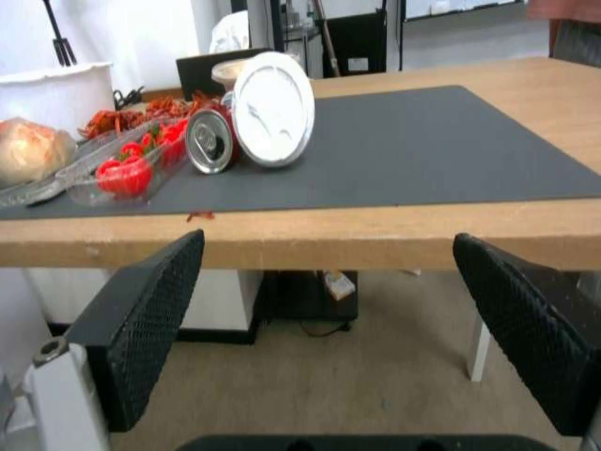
Give the range difference of pixel (169, 413) relative to pixel (154, 53). [m]
Answer: approx. 0.182 metres
From where the camera sits, does pixel (488, 205) lie nearer than pixel (558, 234)? Return a boolean.
Answer: false
How distant is pixel (529, 174) from pixel (488, 205) (m)?
Answer: approx. 0.059 metres
From the camera, how far is pixel (223, 161) (m)?
Answer: approx. 0.341 metres
